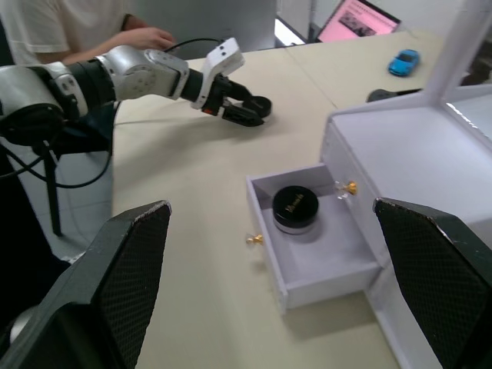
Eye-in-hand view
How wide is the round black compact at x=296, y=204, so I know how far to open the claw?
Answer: 4.8cm.
